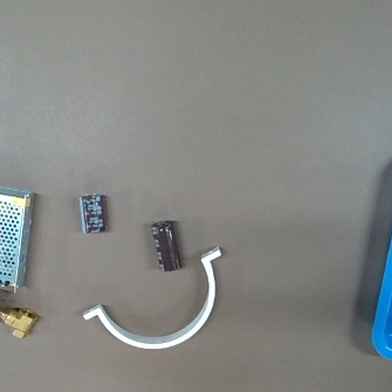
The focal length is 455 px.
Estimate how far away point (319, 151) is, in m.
0.561
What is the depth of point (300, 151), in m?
0.563
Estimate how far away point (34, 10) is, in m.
0.551
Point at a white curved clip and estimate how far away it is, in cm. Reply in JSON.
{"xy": [163, 342], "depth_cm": 60.8}
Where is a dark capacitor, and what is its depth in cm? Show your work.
Location: (167, 247)
Edges: (162, 222), (170, 270)
Span in pixels = sqrt((170 - 162)^2 + (270 - 222)^2) = 49 px
True span ≈ 6.2 cm
Distance = focal length * true span / span in pixels = 455 * 6.2 / 49 = 57.6 cm
